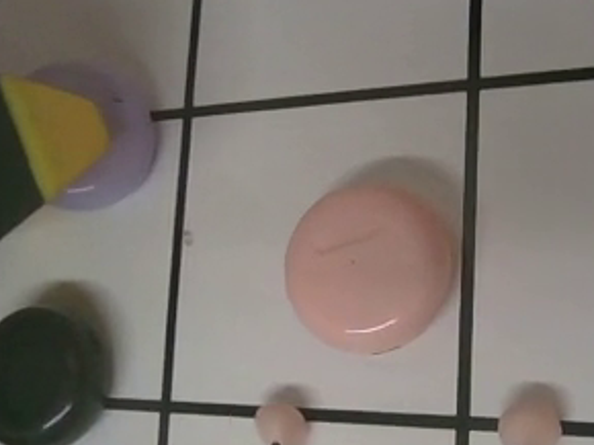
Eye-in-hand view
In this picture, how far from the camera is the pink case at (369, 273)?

22 cm

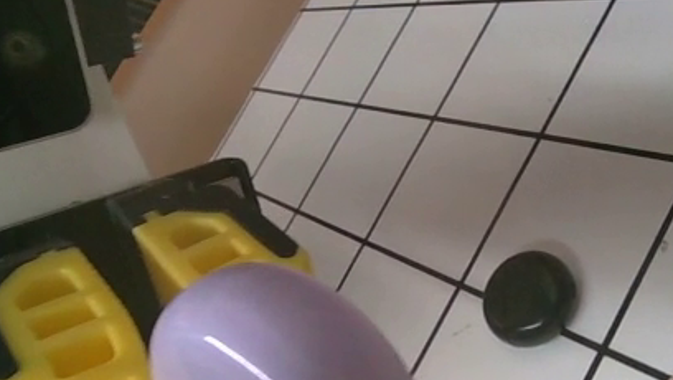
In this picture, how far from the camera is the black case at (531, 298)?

32 cm

